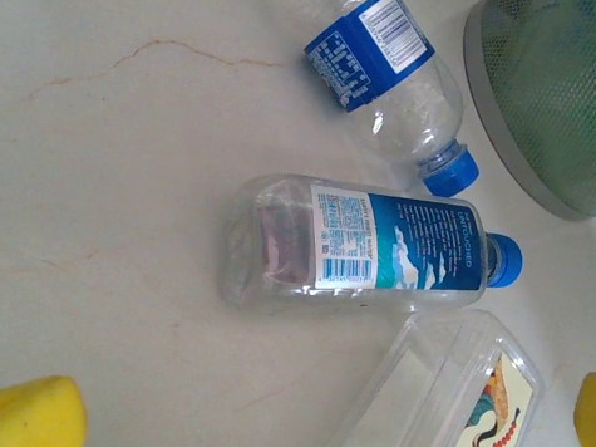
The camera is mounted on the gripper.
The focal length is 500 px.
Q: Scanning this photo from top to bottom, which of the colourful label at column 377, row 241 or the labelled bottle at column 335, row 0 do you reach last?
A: The colourful label.
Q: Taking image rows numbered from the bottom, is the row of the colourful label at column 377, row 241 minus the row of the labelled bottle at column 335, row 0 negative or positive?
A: Negative.
